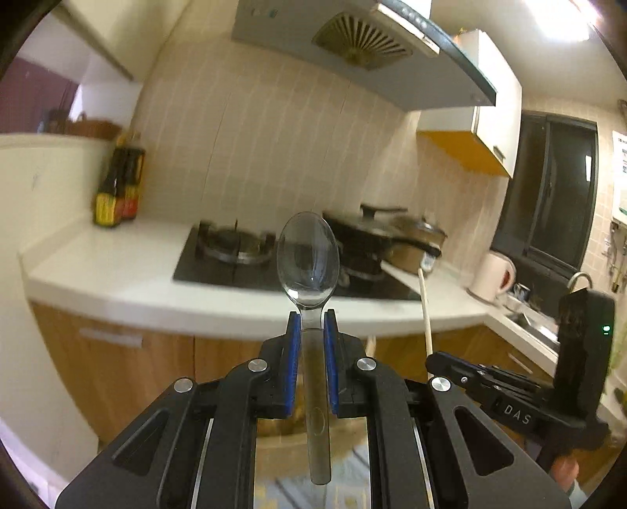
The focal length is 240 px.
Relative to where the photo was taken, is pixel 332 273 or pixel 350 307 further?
pixel 350 307

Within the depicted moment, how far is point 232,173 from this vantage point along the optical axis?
2.740 feet

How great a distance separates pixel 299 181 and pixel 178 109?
57.7 cm

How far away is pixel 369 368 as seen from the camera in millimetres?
75

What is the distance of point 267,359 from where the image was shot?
8.7 centimetres

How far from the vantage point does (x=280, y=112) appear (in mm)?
804

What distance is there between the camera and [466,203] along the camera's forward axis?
4.221 feet

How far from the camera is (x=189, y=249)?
0.565 meters

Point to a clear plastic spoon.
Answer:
(308, 258)

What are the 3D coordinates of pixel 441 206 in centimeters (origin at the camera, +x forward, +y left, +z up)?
(128.3, -76.8, 32.2)

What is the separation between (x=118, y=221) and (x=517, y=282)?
6.692 ft

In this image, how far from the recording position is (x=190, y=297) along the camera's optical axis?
0.384 m

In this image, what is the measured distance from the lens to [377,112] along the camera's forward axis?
3.065ft

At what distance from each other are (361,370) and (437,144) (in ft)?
4.578

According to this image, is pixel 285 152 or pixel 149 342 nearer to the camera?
pixel 149 342

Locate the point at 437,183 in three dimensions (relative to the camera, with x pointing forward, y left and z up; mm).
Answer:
(1211, -713, 444)

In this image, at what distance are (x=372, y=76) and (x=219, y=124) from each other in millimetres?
642

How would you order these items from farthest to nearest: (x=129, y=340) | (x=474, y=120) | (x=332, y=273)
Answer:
(x=474, y=120)
(x=129, y=340)
(x=332, y=273)
